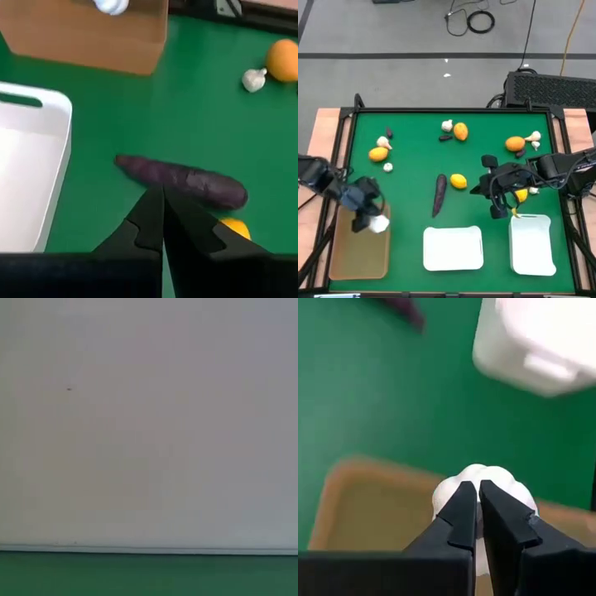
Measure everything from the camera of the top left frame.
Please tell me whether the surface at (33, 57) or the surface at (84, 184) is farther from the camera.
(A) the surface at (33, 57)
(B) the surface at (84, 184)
(A) the surface at (33, 57)

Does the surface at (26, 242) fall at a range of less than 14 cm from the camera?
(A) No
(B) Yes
(A) No

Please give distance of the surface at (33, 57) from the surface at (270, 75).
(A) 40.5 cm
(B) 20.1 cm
(A) 40.5 cm

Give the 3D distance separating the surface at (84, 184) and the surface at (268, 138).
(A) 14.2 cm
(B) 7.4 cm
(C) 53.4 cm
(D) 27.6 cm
(D) 27.6 cm

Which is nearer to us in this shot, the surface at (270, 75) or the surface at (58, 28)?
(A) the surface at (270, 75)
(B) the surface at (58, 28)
(B) the surface at (58, 28)

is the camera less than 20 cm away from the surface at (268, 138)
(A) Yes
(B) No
(B) No

